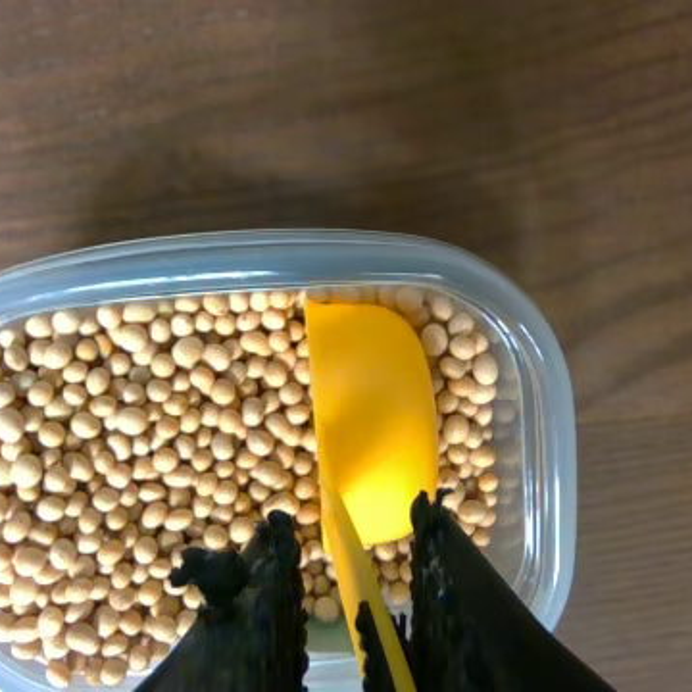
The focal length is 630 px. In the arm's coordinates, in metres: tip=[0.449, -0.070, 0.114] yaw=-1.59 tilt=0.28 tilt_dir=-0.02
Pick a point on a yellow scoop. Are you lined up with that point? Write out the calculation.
Yellow scoop: at (370, 433)
Where the gripper would land: (334, 458)
Error right in the picture ≈ 0.008 m
Error up in the picture ≈ 0.006 m
Picture right, in the arm's axes = (cos(yaw), sin(yaw)) = (cos(-1.59), sin(-1.59)) = (-0.019, -1.000)
Picture up, in the arm's axes = (-sin(yaw), cos(yaw)) = (1.000, -0.019)
Move = error right × picture right + error up × picture up = 0.008 × (-0.019, -1.000) + 0.006 × (1.000, -0.019) = (0.006, -0.008) m
Goal = tip + move = (0.449, -0.070) + (0.006, -0.008) = (0.455, -0.078) m
Length of the move = √(0.006² + (-0.008)²) = 0.010 m
Lined up (within 0.02 m)? 0.010 < 0.02, so yes
